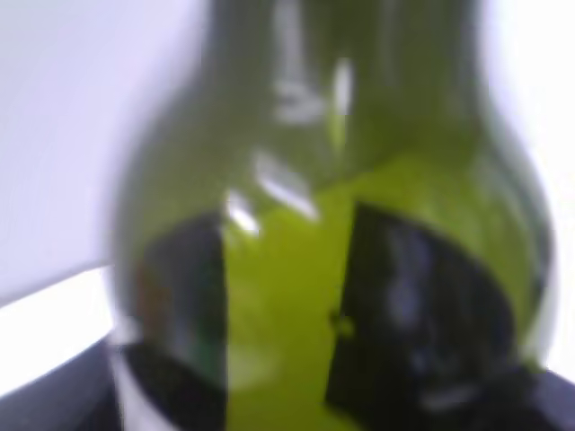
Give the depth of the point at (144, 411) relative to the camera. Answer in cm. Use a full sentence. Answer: From where the picture was taken, the point at (144, 411) is about 8.9 cm away.
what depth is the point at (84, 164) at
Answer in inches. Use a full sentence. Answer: The depth of the point at (84, 164) is 10.9 in.
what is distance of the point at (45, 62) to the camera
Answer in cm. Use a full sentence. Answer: The point at (45, 62) is at a depth of 23.9 cm.
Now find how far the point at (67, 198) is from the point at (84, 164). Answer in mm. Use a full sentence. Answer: The point at (67, 198) lies at a distance from the point at (84, 164) of about 25 mm.
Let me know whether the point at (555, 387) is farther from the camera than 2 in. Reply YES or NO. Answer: YES.
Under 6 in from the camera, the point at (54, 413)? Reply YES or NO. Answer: YES.
